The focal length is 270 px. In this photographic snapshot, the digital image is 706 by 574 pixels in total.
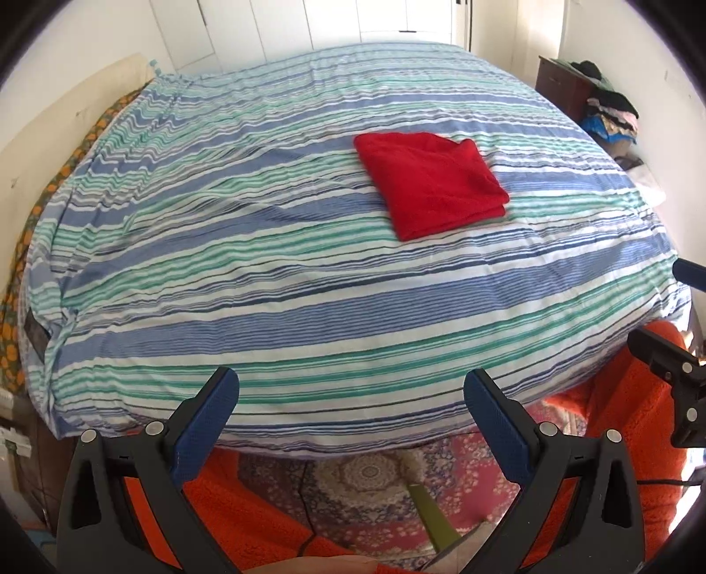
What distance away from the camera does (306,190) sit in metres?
0.448

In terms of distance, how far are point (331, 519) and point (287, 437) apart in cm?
53.7

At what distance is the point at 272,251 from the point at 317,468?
592 millimetres

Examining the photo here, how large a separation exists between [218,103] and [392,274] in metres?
1.064

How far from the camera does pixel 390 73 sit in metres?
0.738

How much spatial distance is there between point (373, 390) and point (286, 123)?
0.658m

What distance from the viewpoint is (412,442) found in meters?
0.266

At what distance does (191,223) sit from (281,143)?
0.269 metres

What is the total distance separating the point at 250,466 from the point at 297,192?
29.02 inches

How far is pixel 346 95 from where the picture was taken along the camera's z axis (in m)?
0.652

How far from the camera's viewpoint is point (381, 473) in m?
0.605

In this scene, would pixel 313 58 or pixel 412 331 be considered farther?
pixel 313 58

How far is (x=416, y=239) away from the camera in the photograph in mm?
366

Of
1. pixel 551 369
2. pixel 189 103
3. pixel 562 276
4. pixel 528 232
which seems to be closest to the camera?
pixel 551 369

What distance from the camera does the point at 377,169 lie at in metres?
0.430

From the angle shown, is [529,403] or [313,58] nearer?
[529,403]

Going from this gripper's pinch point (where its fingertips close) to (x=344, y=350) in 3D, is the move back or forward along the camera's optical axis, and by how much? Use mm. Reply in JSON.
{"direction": "forward", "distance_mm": 167}

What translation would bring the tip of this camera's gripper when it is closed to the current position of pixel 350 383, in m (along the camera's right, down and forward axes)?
(0.001, 0.065, 0.151)

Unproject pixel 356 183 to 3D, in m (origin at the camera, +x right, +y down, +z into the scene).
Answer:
(0.011, -0.183, 0.439)

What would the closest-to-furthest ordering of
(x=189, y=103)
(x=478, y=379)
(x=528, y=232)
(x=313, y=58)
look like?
(x=478, y=379) < (x=528, y=232) < (x=189, y=103) < (x=313, y=58)

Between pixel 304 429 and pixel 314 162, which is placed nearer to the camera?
pixel 304 429

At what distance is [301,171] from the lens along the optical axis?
479 millimetres

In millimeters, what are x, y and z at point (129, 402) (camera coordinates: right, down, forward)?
(-326, 165, 279)

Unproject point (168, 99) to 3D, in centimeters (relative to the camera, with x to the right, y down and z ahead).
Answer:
(-79.8, -84.3, 77.1)

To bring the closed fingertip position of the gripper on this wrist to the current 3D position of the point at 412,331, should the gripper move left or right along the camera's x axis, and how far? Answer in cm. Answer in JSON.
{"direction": "right", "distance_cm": 7.0}

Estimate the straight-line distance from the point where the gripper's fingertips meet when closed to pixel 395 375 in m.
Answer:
0.166

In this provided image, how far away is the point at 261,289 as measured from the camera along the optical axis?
35.0cm
